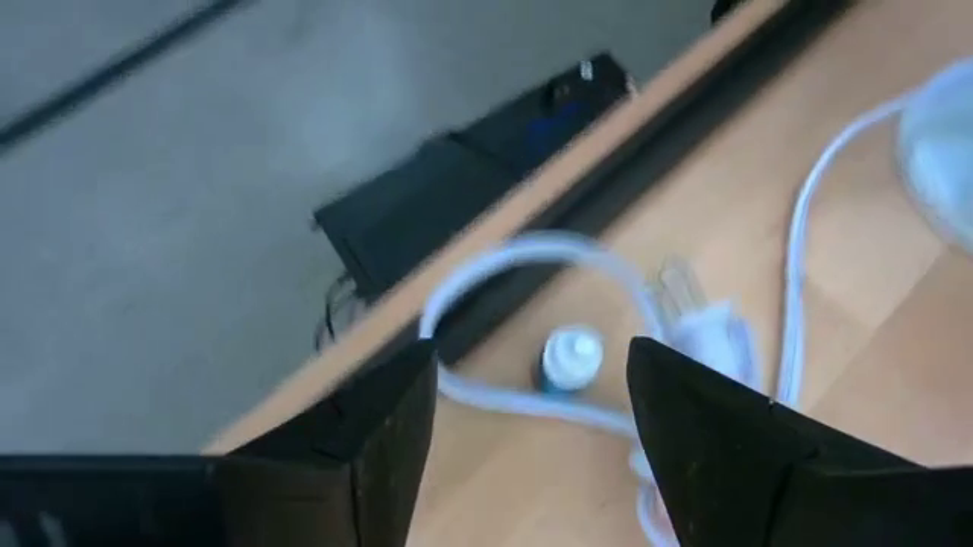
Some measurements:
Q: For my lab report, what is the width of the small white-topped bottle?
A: 0.7 in
